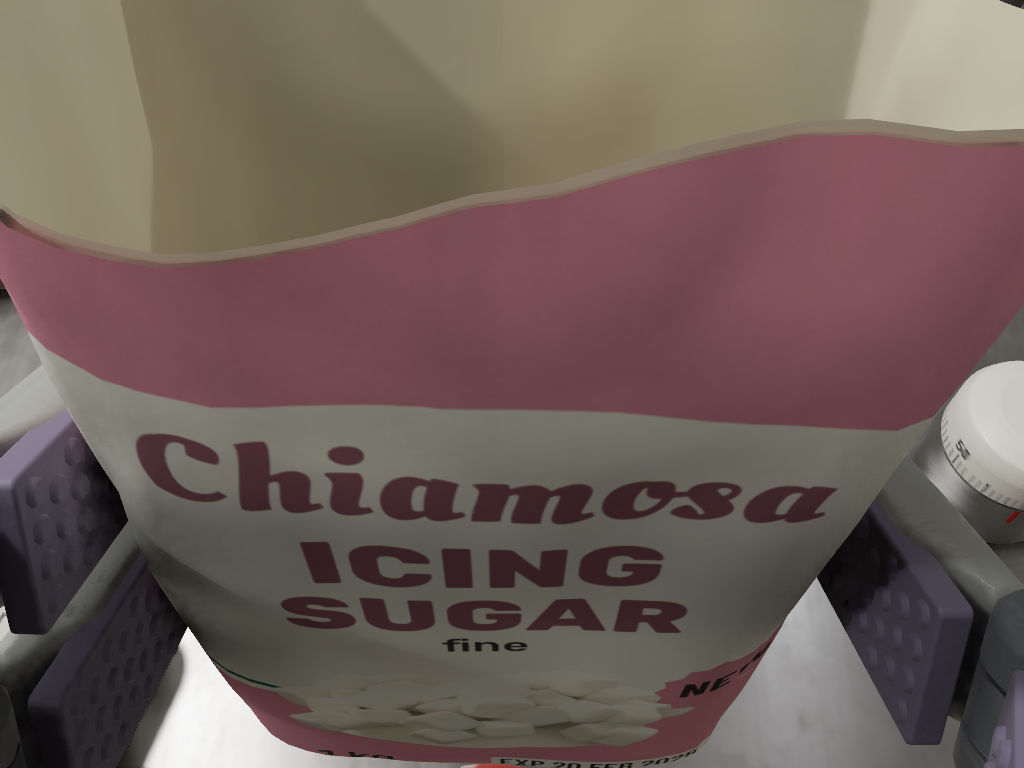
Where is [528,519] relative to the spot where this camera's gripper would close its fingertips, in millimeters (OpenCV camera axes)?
(4, -3, -44)

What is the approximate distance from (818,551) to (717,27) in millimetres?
66

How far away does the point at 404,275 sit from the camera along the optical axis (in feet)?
0.22

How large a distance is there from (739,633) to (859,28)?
0.232ft

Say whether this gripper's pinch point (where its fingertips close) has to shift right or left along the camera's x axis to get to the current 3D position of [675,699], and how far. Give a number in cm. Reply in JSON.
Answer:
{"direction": "right", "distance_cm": 2.5}

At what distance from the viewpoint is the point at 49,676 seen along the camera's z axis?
0.10 meters

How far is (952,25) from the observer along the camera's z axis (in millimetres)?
83

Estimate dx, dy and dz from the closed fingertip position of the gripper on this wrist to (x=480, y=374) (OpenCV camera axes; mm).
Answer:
(0, -16, -58)

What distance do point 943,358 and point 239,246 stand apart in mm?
107

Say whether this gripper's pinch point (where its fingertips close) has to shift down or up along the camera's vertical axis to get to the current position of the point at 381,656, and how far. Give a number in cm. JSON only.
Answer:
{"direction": "down", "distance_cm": 1.8}

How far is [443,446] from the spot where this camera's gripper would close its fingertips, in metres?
0.05

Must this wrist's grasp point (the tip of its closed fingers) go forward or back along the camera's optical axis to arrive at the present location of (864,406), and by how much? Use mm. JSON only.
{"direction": "back", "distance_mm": 60}

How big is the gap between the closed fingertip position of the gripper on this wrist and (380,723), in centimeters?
4.2

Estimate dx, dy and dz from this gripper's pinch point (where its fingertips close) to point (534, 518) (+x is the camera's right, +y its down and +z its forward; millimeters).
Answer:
(4, -3, -44)

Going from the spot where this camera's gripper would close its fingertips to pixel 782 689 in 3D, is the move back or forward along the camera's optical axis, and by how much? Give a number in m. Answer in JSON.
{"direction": "forward", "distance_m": 0.256}

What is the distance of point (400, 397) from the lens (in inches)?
2.96

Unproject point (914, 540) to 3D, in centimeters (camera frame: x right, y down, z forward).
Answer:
(4.5, 1.7, 10.8)

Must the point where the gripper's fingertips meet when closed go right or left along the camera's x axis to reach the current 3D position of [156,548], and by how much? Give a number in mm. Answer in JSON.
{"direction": "left", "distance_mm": 35}

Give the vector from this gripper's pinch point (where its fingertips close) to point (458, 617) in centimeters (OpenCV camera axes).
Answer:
(-0.4, 1.1, -2.3)

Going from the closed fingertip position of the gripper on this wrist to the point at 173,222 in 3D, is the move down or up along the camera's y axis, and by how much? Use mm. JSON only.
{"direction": "up", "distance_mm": 36}
